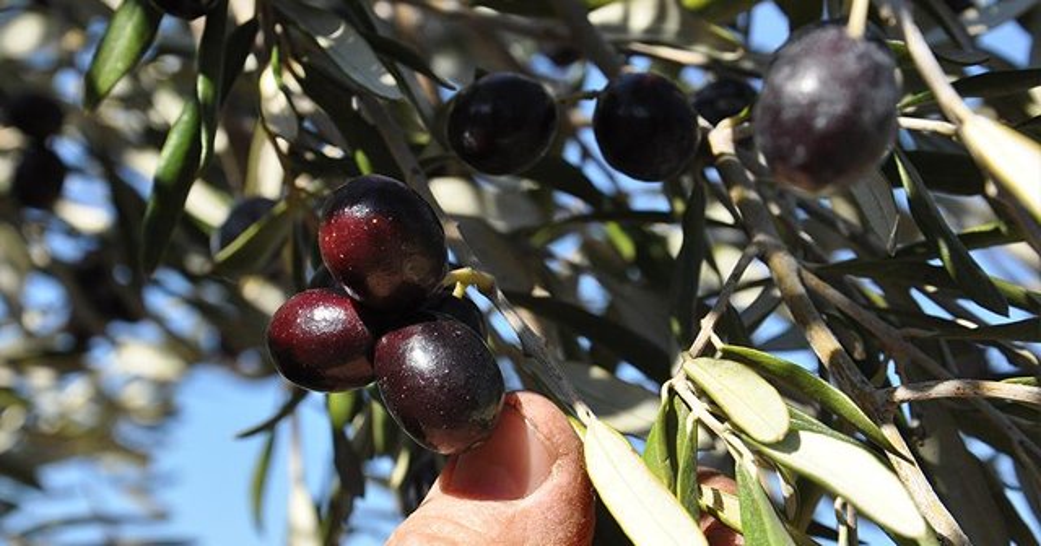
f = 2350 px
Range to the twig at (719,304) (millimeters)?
415 mm
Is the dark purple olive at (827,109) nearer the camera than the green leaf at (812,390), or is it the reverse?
the dark purple olive
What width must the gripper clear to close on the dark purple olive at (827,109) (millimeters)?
19 mm
